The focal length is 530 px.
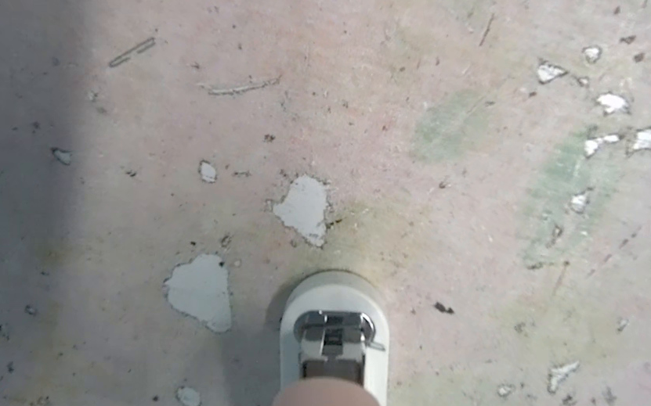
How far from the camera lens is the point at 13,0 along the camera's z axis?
0.384 feet

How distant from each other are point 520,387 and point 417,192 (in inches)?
2.37

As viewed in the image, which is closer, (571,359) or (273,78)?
(273,78)

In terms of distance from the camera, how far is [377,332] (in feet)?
0.45

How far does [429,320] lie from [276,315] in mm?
40

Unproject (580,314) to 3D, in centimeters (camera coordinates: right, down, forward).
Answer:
(6.6, 2.7, 13.6)

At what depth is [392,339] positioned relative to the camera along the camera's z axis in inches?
5.56

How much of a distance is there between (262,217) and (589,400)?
10.1 cm

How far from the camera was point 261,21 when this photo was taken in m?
0.12

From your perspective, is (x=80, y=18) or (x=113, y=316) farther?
(x=113, y=316)

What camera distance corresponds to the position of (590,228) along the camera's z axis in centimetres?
12.9

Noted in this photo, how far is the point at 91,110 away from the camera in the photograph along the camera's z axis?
0.409 ft

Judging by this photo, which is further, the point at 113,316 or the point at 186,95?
the point at 113,316

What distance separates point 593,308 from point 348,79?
8.4cm

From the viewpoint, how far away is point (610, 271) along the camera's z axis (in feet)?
0.43

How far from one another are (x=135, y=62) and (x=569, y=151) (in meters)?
0.10

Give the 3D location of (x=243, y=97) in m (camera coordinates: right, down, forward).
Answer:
(-0.019, -0.023, 0.122)

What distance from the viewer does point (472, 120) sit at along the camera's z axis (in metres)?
0.12

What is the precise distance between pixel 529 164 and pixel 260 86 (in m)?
0.07

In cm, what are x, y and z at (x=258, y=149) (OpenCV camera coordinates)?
(-1.6, -1.2, 12.6)

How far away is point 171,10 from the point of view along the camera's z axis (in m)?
0.12
